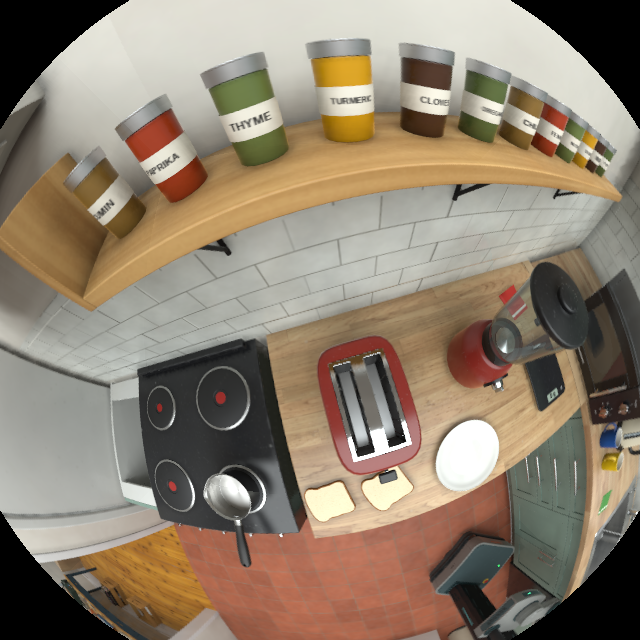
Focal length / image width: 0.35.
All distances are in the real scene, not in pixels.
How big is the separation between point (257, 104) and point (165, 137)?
7.0 cm

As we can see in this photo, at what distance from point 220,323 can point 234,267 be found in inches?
8.32

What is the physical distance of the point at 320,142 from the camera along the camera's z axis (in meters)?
0.145

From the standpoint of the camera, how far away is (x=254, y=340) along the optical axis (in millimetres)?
647

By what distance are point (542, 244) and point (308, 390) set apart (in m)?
0.993

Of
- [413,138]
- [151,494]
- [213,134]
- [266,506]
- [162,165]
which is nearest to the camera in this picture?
[162,165]

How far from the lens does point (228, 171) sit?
147mm

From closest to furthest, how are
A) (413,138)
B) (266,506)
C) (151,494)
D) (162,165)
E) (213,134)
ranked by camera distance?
(162,165) → (413,138) → (213,134) → (266,506) → (151,494)

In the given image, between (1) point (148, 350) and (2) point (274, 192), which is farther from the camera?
(1) point (148, 350)

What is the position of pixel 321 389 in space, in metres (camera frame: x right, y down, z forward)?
(0.003, 0.123, 0.384)

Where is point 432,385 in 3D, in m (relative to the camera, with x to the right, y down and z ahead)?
(0.296, 0.172, 0.523)

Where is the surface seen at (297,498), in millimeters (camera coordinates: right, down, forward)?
(-66, 522, 509)

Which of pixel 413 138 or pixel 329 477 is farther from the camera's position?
pixel 329 477

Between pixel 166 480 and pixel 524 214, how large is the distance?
1.327 m

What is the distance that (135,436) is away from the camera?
743 millimetres

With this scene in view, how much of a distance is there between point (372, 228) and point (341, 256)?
8.2 centimetres

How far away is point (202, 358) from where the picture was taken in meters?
0.627

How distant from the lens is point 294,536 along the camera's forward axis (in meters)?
1.038

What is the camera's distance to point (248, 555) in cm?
31.9

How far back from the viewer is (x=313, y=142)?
14.6cm

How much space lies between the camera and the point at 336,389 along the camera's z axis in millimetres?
378

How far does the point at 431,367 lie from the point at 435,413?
0.125 metres
